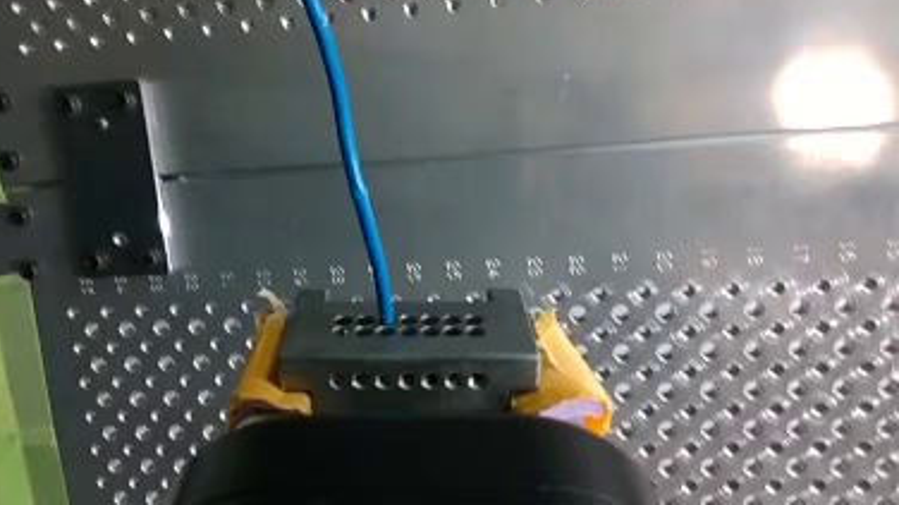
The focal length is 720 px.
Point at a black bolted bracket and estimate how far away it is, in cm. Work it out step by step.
Location: (99, 116)
Opposite edges: (90, 84), (125, 272)
Span in pixels = sqrt((125 - 90)^2 + (272 - 84)^2) = 191 px
Real span: about 9.8 cm
Depth = focal length * real span / span in pixels = 720 * 9.8 / 191 = 36.9 cm
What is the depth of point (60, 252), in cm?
39.1
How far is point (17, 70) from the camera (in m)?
0.374
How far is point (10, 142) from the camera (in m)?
0.383
